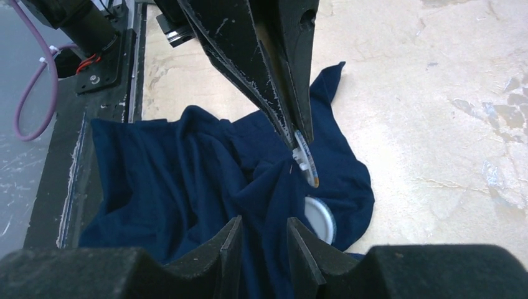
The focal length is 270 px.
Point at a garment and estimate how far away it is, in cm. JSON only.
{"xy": [197, 170], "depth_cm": 28.3}
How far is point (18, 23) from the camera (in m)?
0.54
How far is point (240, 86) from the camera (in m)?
0.17
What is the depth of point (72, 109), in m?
0.40
